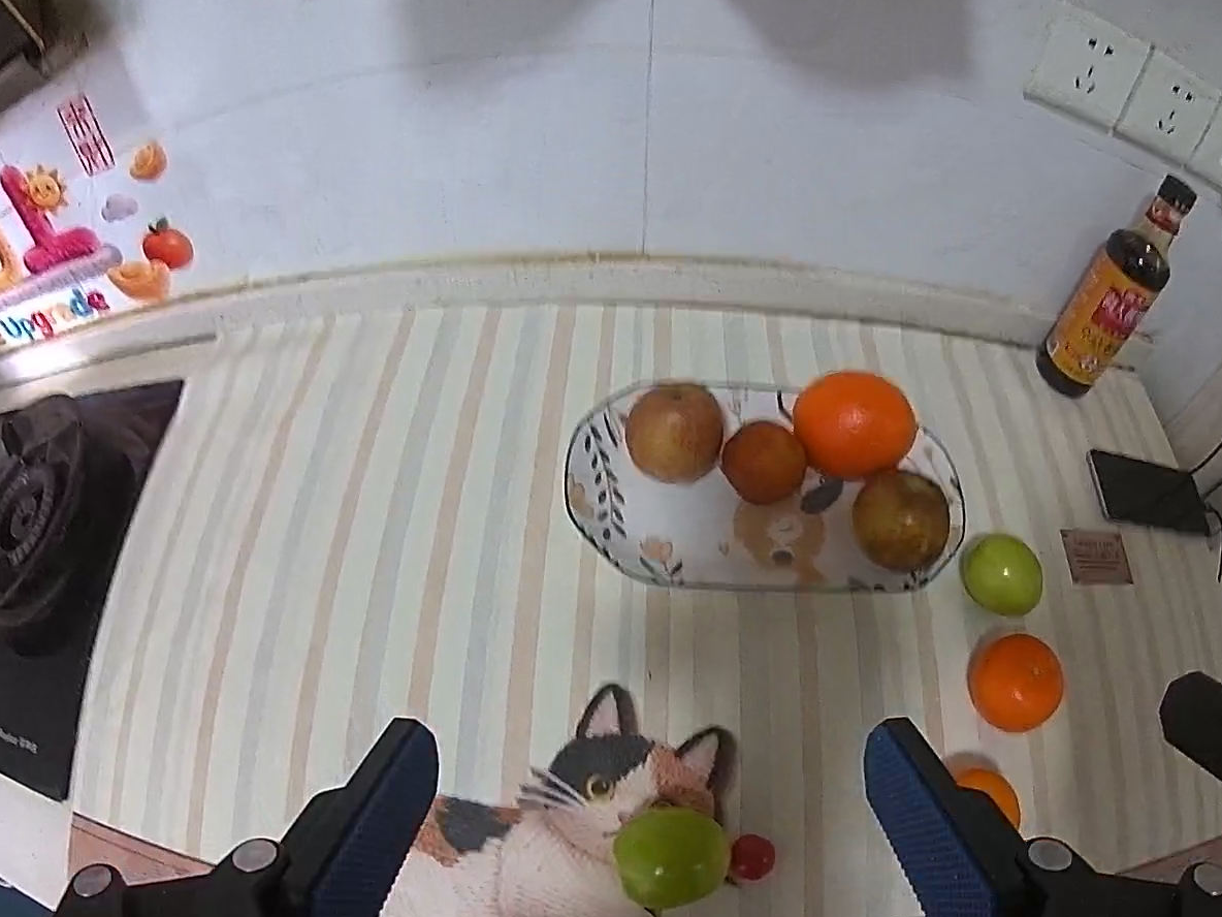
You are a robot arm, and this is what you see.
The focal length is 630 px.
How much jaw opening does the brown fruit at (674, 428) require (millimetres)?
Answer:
62 millimetres.
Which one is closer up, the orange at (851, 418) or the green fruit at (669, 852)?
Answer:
The green fruit.
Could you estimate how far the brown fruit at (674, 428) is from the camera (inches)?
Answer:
15.2 inches.
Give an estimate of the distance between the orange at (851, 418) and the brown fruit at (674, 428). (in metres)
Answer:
0.113 metres.
